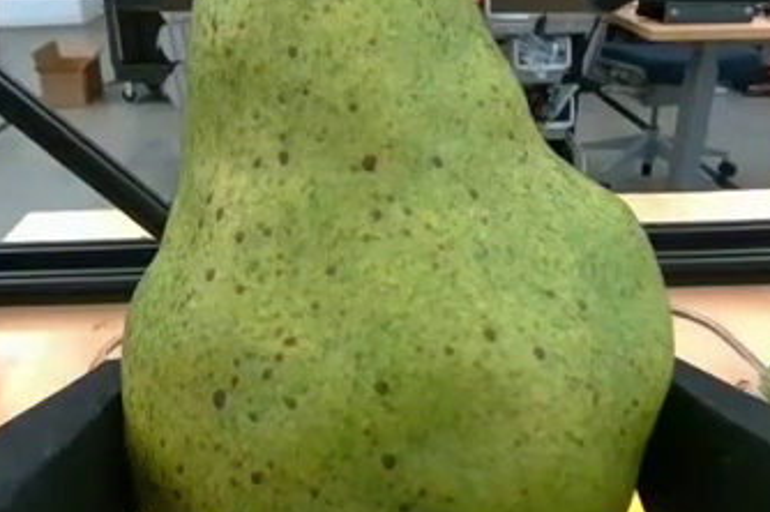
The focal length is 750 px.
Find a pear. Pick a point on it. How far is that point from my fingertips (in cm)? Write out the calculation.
Where the fingertips would meet: pixel (385, 383), depth ≈ 10.9 cm
Pear: pixel (390, 277), depth ≈ 7.5 cm
Forward = object depth - fingertip depth = 7.5 - 10.9 = -3.4 cm
Right of the fingertips ≈ -0.3 cm
Down from the fingertips ≈ -1.6 cm
Distance = √(forward² + right² + down²) = √((-3.4)² + (-0.3)² + (-1.6)²) = 3.8 cm
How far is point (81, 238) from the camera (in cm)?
65.1
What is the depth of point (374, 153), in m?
0.078
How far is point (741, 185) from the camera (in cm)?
275.1
